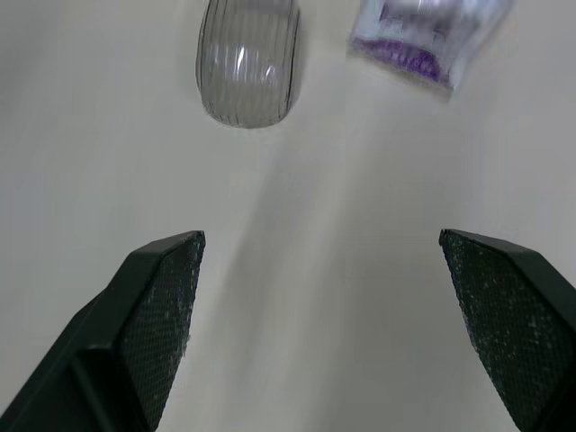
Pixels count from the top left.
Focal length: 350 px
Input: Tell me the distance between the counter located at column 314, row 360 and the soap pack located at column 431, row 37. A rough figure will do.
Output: Approximately 0.17m.
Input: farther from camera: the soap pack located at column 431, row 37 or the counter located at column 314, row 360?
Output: The soap pack.
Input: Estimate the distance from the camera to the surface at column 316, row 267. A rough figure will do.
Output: Approximately 0.16m.
